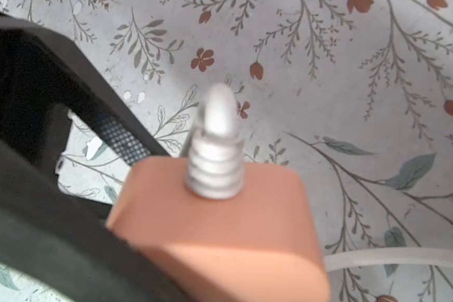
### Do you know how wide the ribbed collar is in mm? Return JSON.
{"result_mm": 11}

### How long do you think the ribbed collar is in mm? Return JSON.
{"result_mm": 26}

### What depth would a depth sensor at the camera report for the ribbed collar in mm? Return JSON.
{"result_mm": 73}

